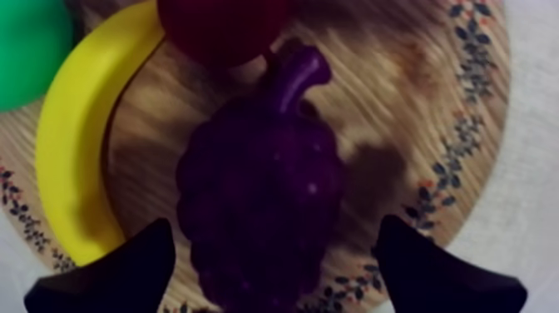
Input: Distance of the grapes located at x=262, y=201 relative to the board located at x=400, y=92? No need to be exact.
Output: 70 mm.
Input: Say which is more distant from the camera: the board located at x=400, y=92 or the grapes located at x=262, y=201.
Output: The board.
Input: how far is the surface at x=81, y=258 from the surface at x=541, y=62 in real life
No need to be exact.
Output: 263 mm.
